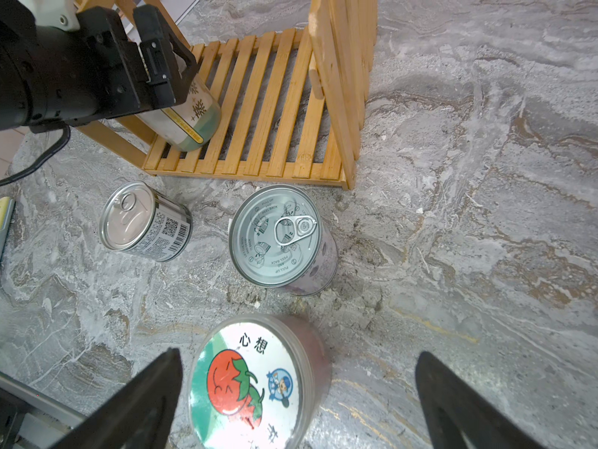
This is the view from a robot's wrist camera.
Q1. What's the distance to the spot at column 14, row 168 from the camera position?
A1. ~507 millimeters

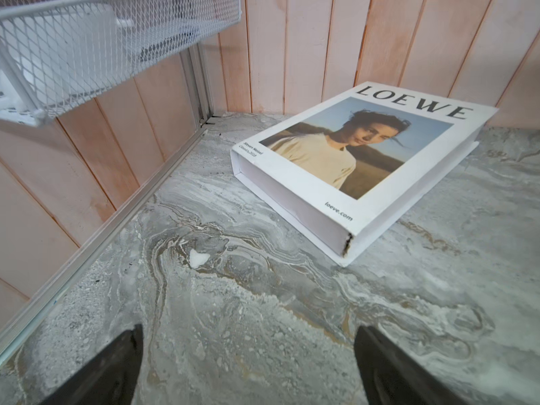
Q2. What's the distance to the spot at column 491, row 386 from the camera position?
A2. ~145 millimeters

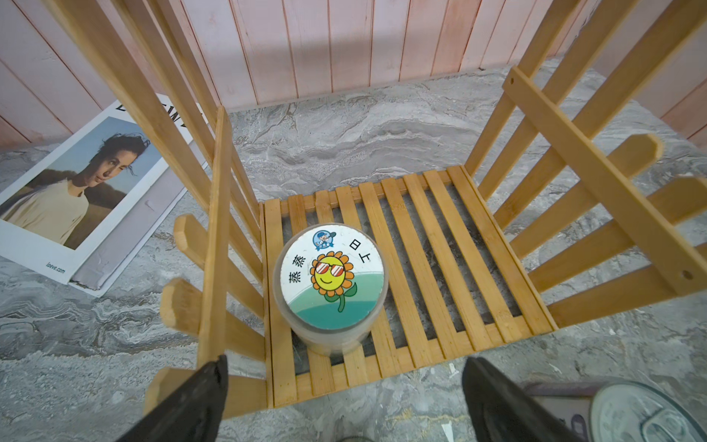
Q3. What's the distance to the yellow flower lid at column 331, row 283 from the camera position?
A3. ~173 millimeters

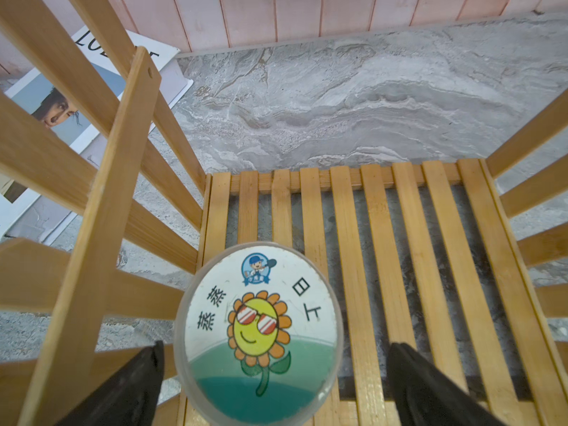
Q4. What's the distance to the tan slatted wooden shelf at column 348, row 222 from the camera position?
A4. ~222 millimeters

